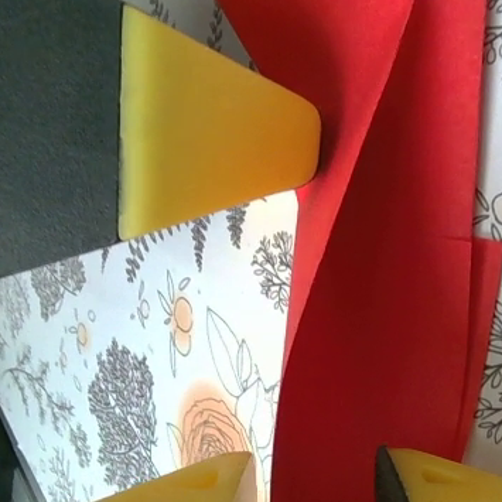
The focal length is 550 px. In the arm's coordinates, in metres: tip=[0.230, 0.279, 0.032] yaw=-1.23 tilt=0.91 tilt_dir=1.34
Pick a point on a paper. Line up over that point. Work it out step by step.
Paper: pixel (378, 293)
Spot straight below the gripper: (380, 452)
Error right in the picture ≈ 0.000 m
Error up in the picture ≈ 0.031 m
Picture right, in the arm's axes = (cos(yaw), sin(yaw)) = (cos(-1.23), sin(-1.23)) = (0.334, -0.942)
Picture up, in the arm's axes = (-sin(yaw), cos(yaw)) = (0.942, 0.334)
Move = error right × picture right + error up × picture up = 0.000 × (0.334, -0.942) + 0.031 × (0.942, 0.334) = (0.029, 0.010) m
Target = tip + move = (0.230, 0.279) + (0.029, 0.010) = (0.259, 0.289) m
Length of the move = √(0.029² + 0.010²) = 0.031 m
Lined up before moving (within 0.02 m)? 0.031 ≥ 0.02, so no
